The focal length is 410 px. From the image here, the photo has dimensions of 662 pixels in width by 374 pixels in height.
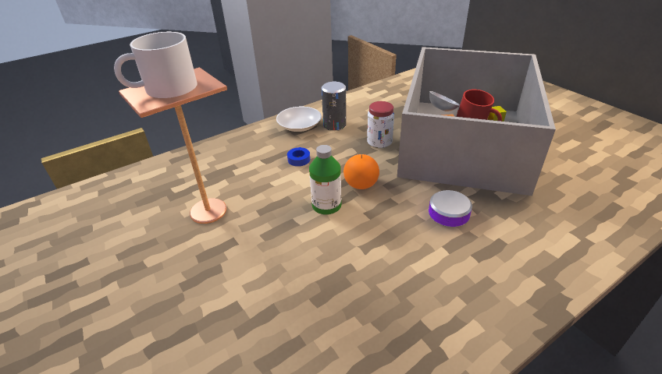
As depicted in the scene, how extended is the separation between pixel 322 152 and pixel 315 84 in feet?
6.67

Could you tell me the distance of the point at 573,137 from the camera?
1095 millimetres

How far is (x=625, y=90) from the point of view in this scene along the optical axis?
117.5 centimetres

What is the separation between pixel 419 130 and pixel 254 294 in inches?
18.89

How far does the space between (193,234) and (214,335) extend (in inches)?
9.85

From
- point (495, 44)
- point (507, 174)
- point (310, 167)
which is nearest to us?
point (310, 167)

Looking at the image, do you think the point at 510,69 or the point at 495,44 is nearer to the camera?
the point at 510,69

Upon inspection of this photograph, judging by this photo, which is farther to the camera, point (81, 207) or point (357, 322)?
point (81, 207)

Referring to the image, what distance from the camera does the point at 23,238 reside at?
2.832ft

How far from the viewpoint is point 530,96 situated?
1.04m

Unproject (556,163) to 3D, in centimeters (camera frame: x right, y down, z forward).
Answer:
(54.9, -5.8, 100.9)

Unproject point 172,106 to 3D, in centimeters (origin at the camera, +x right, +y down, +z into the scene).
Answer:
(-26.3, -13.4, 68.4)

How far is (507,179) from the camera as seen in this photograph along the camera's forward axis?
2.979 ft

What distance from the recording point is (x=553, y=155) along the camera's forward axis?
3.394 feet

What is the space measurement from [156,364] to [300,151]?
589 mm

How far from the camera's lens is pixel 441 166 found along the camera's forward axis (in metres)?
0.93

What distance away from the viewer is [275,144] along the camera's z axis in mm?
1117

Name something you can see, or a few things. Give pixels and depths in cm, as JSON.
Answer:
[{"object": "can", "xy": [334, 106], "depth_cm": 110.9}, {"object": "mug", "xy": [160, 65], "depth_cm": 66.3}]
